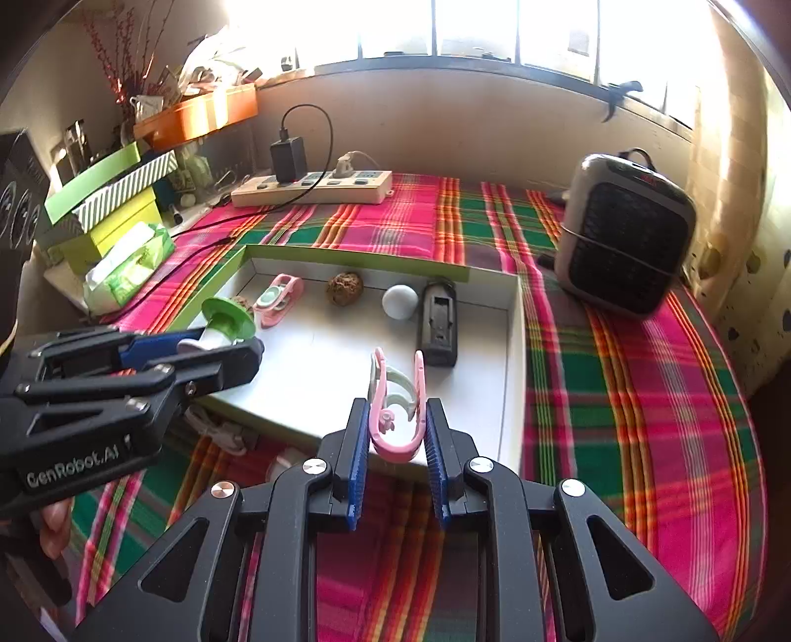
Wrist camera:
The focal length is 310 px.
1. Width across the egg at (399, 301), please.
roughly 2.4 cm
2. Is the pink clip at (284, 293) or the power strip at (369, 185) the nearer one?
the pink clip
